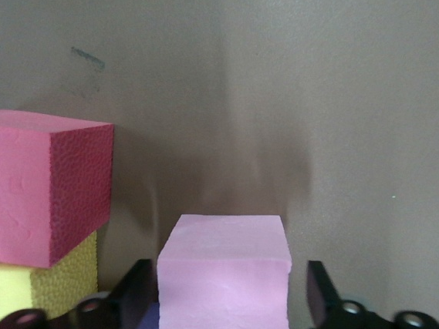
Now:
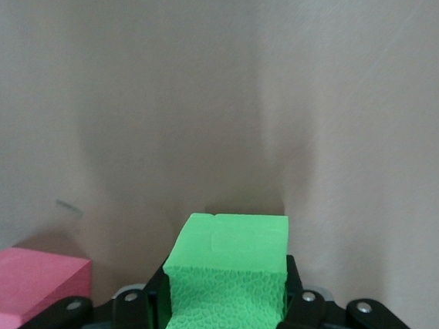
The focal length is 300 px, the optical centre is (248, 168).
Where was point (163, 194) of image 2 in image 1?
[206, 38]
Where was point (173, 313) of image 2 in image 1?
moved
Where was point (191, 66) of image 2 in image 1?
out of view
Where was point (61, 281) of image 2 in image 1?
[85, 129]
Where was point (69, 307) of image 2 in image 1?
on the gripper
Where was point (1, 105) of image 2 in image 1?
out of view
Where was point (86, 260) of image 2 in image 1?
[108, 125]
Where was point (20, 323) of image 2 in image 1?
[47, 145]
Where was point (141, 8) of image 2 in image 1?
out of view
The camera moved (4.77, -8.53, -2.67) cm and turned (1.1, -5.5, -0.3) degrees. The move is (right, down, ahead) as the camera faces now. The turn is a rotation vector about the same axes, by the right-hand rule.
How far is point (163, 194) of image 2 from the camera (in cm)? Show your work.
Match in image 1: (206, 38)
Lens distortion: small
With the camera's turn undone = (206, 38) rotated by (-1.1, 5.5, 0.3) degrees = (236, 46)
Shift in y = 46 - 194 = -148 px
Pixels from centre = 46 - 168 = -122 px
Depth = (focal length * move down - pixels from centre * move ahead) / shift = (300 * (-8.53) - (-122) * (-2.67)) / (-148) = (-2559 - 325.74) / (-148) = -2884.74 / (-148) = 19.5 cm
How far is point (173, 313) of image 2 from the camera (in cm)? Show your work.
Match in image 1: it moved, so can't triangulate
Depth by eye: about 13.7 cm
